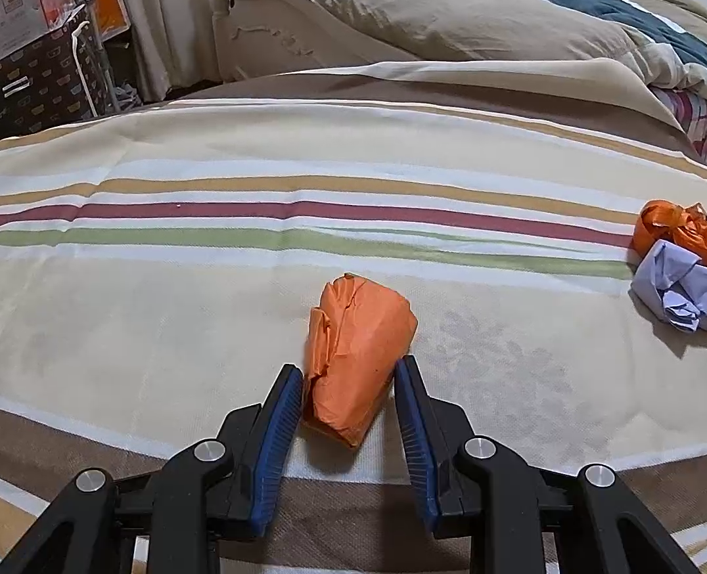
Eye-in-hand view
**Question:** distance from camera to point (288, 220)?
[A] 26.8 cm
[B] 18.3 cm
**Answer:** [B]

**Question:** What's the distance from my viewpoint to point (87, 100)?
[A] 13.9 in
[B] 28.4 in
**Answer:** [B]

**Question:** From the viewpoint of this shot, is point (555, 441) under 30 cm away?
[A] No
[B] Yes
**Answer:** [B]

